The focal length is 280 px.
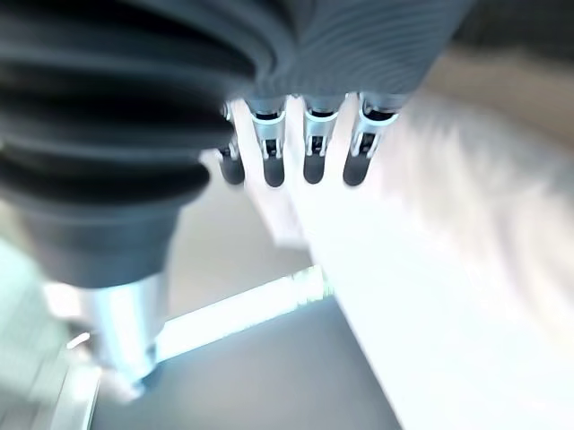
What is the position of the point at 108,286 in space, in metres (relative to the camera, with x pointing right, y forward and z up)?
(-0.093, 0.161, -0.033)

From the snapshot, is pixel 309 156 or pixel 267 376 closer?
pixel 309 156

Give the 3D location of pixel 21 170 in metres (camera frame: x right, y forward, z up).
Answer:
(-0.100, 0.112, 0.023)

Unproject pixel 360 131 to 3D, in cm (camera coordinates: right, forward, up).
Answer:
(4.6, 15.1, 5.2)

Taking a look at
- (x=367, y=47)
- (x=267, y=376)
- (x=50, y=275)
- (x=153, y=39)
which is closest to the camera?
(x=153, y=39)

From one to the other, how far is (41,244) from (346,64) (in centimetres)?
15.1

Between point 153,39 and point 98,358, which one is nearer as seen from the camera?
point 153,39

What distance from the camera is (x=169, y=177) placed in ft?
0.421

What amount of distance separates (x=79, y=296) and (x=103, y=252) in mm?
42

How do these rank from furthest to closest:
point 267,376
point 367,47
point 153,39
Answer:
point 267,376
point 367,47
point 153,39

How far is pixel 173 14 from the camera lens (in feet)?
0.210

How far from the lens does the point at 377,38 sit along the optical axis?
8.1 centimetres

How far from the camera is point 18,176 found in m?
0.112

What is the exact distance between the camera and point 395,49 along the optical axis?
88 millimetres

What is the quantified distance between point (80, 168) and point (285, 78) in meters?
0.087

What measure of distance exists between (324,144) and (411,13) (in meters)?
0.101

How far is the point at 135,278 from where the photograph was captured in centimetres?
16.5

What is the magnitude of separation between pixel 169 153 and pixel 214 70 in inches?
1.93

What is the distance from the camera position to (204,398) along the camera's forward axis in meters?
1.499

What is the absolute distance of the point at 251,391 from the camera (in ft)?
4.791

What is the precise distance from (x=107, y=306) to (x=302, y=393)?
145.8 cm

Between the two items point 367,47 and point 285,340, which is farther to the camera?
point 285,340

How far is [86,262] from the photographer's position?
0.470ft
